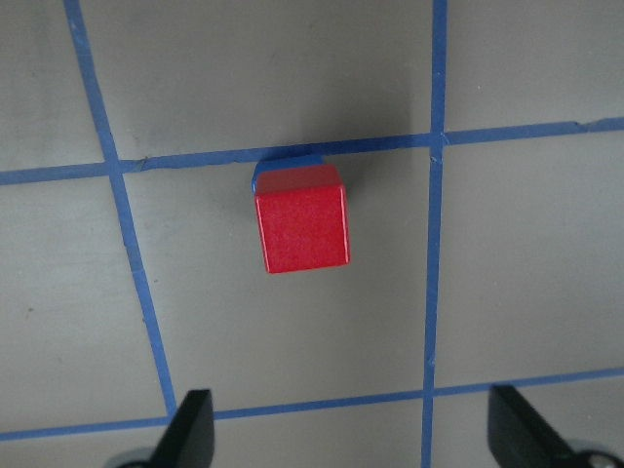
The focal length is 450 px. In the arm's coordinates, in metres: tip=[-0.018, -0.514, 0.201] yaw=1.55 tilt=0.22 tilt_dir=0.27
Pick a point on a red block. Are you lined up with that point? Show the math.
Red block: pixel (302, 200)
Spot straight below the gripper: (313, 227)
Offset right in the image ≈ -0.011 m
Offset up in the image ≈ 0.047 m
Image right, in the arm's axes = (cos(yaw), sin(yaw)) = (cos(1.55), sin(1.55)) = (0.021, 1.000)
Image up, in the arm's axes = (-sin(yaw), cos(yaw)) = (-1.000, 0.021)
Move = offset right × image right + offset up × image up = -0.011 × (0.021, 1.000) + 0.047 × (-1.000, 0.021) = (-0.047, -0.010) m
Goal = tip + move = (-0.018, -0.514) + (-0.047, -0.010) = (-0.065, -0.524) m
Distance to move = √((-0.047)² + (-0.010)²) = 0.048 m
Lined up (within 0.02 m)? 0.048 ≥ 0.02, so no
